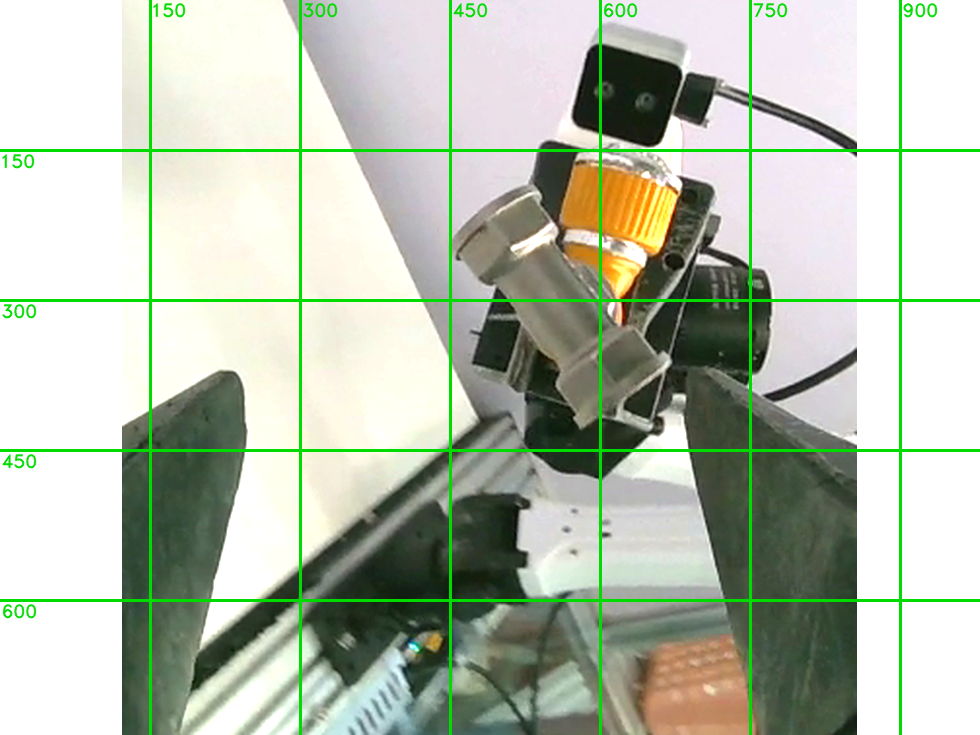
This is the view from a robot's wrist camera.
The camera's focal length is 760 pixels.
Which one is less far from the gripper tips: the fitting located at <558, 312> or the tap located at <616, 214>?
I'd say the fitting.
